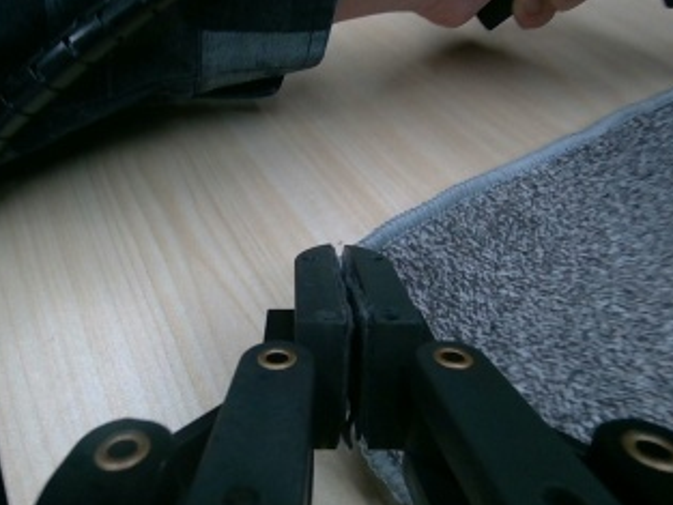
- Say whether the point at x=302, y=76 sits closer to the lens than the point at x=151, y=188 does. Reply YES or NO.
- NO
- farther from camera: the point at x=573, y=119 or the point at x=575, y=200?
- the point at x=573, y=119
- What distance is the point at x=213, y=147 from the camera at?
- around 0.186 m
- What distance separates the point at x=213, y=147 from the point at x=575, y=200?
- around 0.138 m
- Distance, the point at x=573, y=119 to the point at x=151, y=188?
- around 0.174 m
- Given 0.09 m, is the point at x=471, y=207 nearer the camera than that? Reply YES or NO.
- NO
